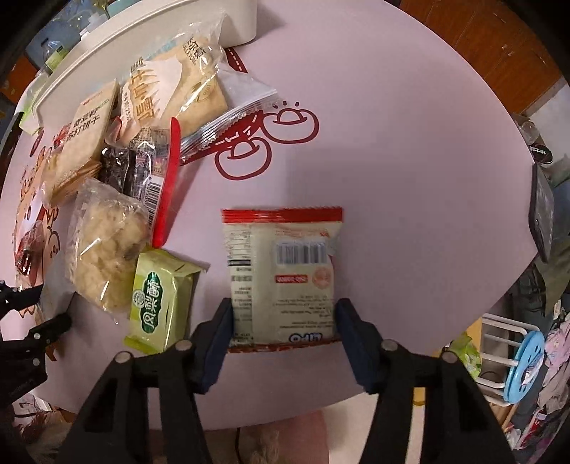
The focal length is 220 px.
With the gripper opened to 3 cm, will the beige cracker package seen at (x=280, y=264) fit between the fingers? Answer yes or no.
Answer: No
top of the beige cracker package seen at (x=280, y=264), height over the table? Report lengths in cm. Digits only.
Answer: 2.2
